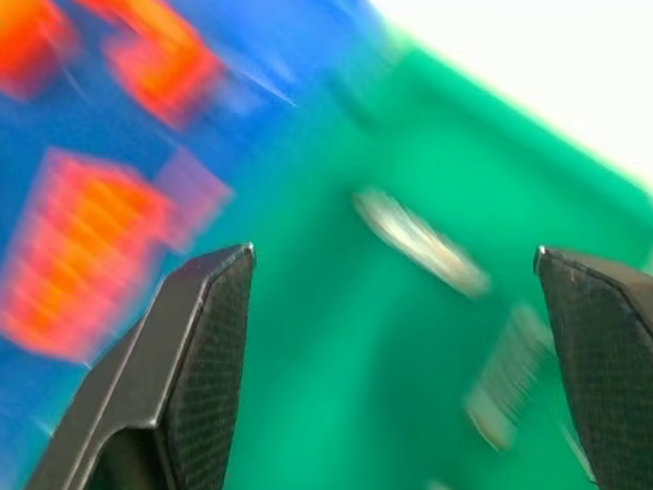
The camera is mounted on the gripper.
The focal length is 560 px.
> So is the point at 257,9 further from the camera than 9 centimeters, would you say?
Yes.
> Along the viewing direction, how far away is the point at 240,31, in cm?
20.8 centimeters.
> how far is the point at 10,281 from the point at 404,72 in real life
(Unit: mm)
161 millimeters.
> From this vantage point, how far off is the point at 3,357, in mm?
175 millimeters.
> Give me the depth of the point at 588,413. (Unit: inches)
3.3 inches.
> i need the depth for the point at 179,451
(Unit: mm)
62 millimeters.
